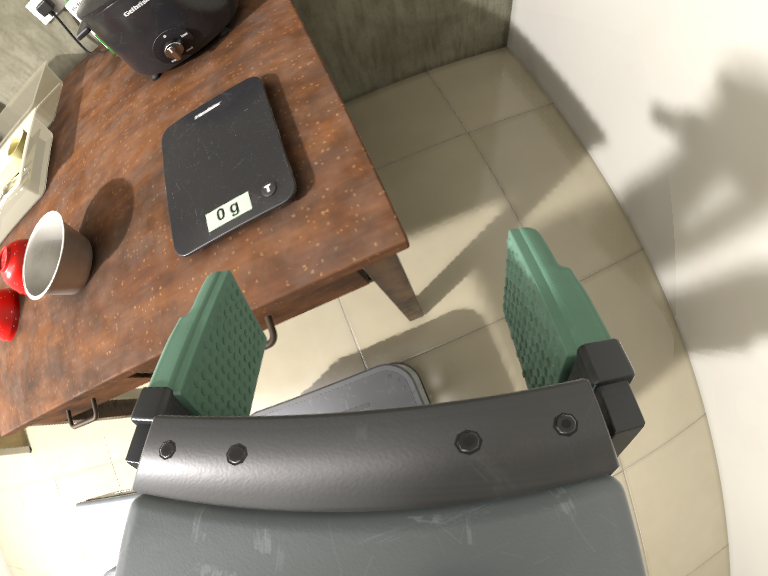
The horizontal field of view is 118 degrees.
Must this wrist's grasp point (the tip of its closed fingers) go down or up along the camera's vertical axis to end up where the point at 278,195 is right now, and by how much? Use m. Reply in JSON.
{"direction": "up", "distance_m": 0.101}

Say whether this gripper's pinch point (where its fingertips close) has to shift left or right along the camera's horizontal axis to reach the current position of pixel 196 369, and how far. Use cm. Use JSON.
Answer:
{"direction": "left", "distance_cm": 4.9}

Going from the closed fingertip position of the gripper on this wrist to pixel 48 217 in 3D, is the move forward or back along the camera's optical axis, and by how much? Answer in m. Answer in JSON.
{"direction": "forward", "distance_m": 0.260}

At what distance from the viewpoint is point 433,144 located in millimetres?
1172

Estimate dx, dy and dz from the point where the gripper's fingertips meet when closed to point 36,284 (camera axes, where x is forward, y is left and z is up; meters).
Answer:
(0.261, 0.527, 0.006)

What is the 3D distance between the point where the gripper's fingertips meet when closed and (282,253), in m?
0.279

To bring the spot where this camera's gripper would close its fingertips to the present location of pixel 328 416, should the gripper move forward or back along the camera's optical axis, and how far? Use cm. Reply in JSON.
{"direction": "back", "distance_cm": 6.4}

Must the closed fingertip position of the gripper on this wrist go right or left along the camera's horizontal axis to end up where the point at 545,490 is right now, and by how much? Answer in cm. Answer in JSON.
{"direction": "right", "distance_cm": 3.0}

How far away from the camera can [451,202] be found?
44.23 inches

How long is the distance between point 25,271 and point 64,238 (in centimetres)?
12.7

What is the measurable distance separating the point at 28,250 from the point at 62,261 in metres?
0.119

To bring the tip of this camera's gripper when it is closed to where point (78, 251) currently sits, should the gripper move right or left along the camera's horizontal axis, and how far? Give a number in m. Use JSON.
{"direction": "left", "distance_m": 0.434}

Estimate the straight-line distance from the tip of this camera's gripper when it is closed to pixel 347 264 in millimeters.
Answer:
245

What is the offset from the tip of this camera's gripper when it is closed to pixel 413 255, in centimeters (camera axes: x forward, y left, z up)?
(97.9, -9.3, 9.8)

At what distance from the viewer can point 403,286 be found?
2.047 feet

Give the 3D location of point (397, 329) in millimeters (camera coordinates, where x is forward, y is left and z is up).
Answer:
(1075, -39, -121)

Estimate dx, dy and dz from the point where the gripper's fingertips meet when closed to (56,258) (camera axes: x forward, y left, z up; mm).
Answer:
(307, 529, 49)

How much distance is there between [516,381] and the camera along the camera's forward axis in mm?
992

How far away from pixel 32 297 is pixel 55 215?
0.124m

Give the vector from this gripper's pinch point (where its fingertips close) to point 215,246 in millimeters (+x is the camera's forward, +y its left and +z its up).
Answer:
(273, 194, 50)
